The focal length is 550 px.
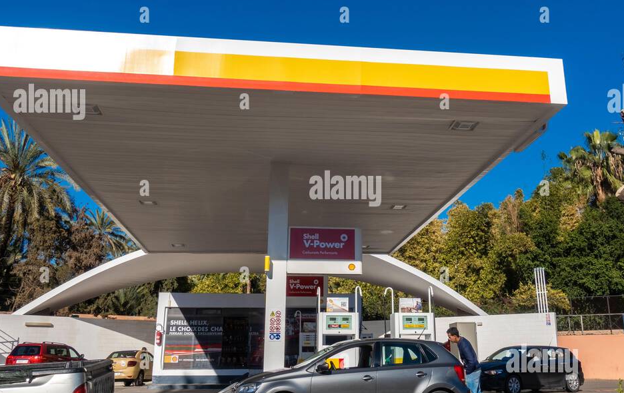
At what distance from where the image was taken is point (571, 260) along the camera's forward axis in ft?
121

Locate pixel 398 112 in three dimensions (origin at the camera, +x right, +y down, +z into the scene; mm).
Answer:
(1598, -1541, 10074)

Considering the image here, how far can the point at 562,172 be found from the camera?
47331 millimetres

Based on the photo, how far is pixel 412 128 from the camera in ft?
35.7

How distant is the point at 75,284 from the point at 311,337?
1360 centimetres

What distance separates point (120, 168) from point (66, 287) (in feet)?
52.1

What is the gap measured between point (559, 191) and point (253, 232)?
32.7 meters

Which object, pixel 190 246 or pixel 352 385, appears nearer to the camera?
pixel 352 385

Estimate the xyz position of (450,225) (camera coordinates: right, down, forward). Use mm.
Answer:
(10780, 2254, 41921)

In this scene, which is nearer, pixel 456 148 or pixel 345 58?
pixel 345 58

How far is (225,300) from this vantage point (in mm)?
21452

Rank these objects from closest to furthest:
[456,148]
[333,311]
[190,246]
[456,148] < [333,311] < [190,246]

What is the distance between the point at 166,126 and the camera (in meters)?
10.9

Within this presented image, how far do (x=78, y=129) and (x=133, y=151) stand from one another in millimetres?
1537

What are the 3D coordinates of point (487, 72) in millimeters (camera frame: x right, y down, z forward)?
(3038, -2156, 9409)

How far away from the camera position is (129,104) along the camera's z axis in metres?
9.81

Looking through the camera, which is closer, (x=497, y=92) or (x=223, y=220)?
(x=497, y=92)

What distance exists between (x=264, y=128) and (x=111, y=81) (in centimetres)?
306

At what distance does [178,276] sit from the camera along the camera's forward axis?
1197 inches

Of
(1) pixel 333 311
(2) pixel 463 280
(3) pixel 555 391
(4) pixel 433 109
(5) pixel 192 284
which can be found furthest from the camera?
(5) pixel 192 284

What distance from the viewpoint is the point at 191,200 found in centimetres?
1678

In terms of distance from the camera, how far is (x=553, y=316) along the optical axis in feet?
73.2

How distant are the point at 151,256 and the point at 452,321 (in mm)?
14741
